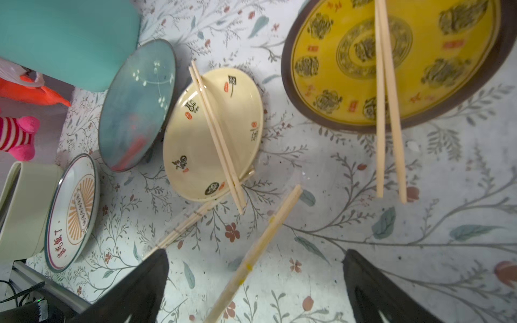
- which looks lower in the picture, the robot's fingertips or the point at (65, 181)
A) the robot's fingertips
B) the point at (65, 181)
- A
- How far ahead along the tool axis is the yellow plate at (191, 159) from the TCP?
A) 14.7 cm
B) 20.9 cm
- A
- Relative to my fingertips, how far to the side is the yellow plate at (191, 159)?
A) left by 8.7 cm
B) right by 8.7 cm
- A
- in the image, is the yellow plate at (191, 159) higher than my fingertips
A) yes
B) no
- A
